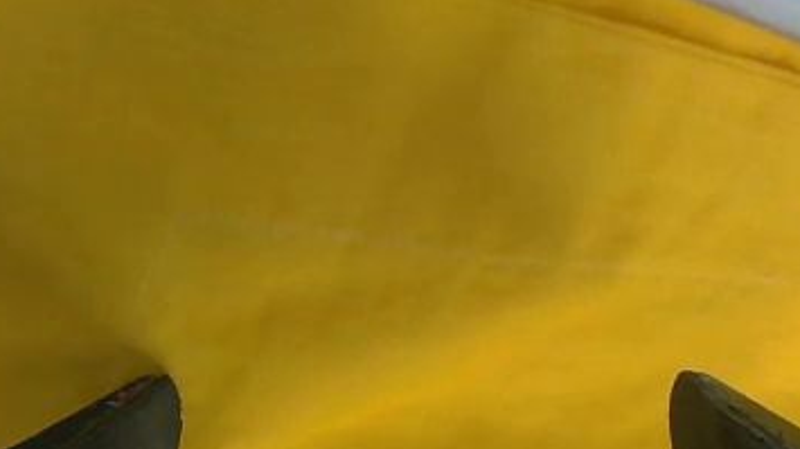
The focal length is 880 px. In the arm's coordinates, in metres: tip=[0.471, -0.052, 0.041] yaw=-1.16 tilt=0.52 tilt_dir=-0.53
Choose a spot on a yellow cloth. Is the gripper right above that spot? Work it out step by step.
Yellow cloth: at (170, 91)
Where the gripper would land: (393, 360)
Error right in the image ≈ -0.030 m
Error up in the image ≈ 0.056 m
Image right, in the arm's axes = (cos(yaw), sin(yaw)) = (cos(-1.16), sin(-1.16)) = (0.399, -0.917)
Image up, in the arm's axes = (-sin(yaw), cos(yaw)) = (0.917, 0.399)
Move = error right × image right + error up × image up = -0.030 × (0.399, -0.917) + 0.056 × (0.917, 0.399) = (0.039, 0.050) m
New position = tip + move = (0.471, -0.052) + (0.039, 0.050) = (0.510, -0.002) m
Distance to move = √(0.039² + 0.050²) = 0.063 m
Lined up (within 0.02 m)? 0.063 ≥ 0.02, so no
